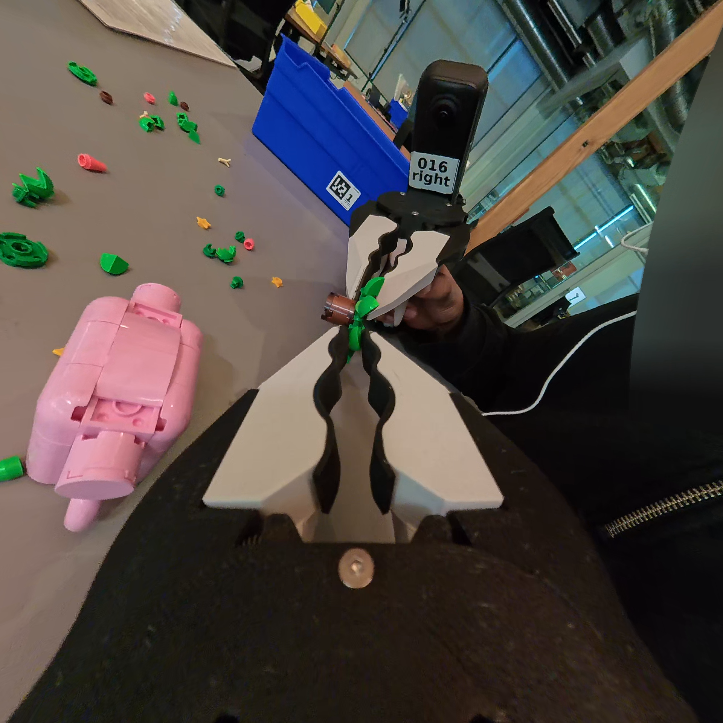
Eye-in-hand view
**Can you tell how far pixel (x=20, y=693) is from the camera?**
~7.6 cm.

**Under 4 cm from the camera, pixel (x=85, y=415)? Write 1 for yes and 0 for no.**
0

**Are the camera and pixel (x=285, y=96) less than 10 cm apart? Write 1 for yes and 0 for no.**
0

